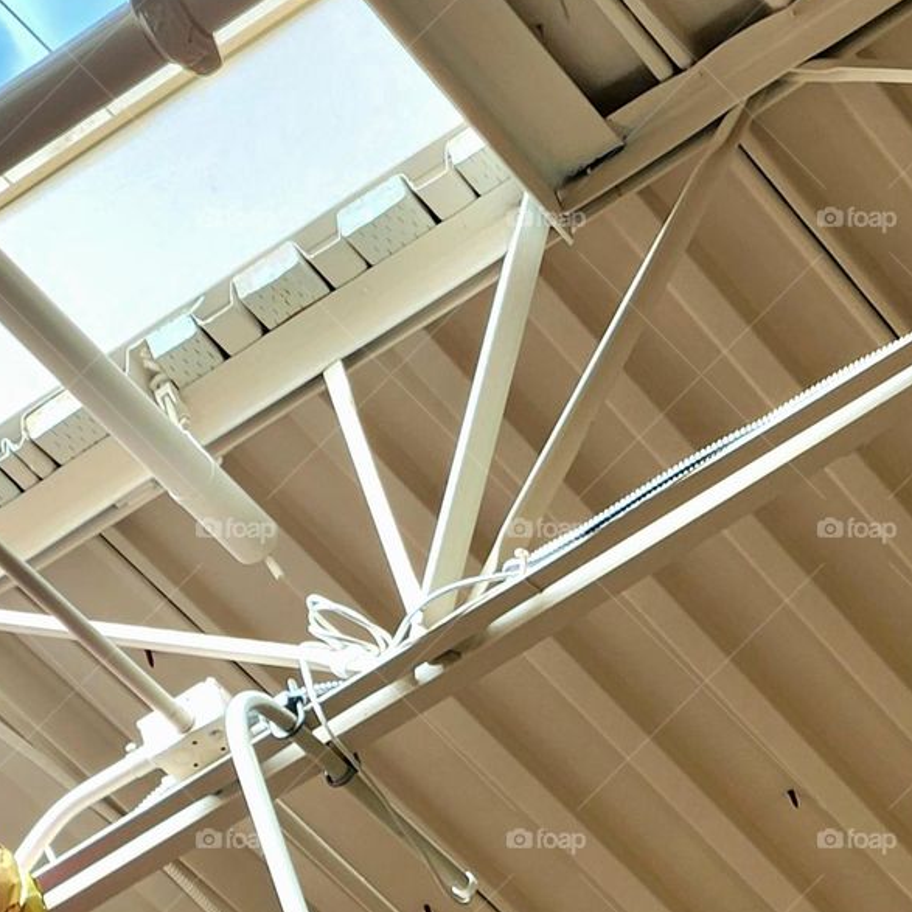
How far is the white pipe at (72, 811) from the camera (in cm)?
498.4
